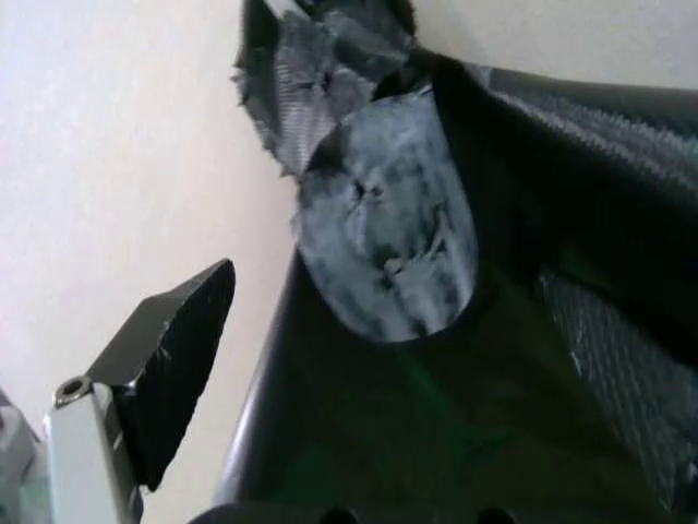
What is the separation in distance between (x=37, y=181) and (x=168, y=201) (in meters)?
0.146

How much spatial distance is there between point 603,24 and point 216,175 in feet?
0.634

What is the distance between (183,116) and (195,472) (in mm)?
264

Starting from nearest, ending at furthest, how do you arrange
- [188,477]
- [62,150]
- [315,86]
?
[315,86]
[62,150]
[188,477]

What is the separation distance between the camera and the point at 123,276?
0.286 m

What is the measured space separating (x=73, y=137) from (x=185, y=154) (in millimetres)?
106

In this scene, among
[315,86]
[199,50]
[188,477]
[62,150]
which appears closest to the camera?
[315,86]

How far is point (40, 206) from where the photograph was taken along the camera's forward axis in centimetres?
29.9

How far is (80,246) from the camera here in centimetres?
29.6

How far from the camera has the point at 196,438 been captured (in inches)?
12.80

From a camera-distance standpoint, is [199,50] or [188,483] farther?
[188,483]

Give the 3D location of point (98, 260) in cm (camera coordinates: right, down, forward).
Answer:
(-20.5, -0.2, 29.2)

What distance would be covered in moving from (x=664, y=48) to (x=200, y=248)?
24.4 centimetres

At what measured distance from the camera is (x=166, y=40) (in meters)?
0.196

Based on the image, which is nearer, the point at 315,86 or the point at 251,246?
the point at 315,86

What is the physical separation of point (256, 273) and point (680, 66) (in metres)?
0.209

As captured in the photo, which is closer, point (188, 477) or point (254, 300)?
point (254, 300)

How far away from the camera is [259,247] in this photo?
21.9 cm

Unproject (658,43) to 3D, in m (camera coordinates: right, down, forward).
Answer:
(0.107, -0.056, 0.119)

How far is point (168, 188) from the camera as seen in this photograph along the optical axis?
0.766 ft

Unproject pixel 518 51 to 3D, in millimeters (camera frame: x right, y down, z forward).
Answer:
(68, -62, 136)

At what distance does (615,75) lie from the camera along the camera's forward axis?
12.6 cm

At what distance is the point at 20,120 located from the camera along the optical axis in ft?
0.889
